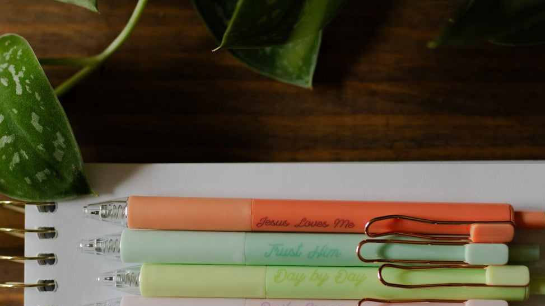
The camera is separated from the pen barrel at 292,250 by 24 cm.
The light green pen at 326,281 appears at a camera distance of 24 cm.
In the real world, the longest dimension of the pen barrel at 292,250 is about 12 cm.
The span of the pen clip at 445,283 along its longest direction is 5 cm.
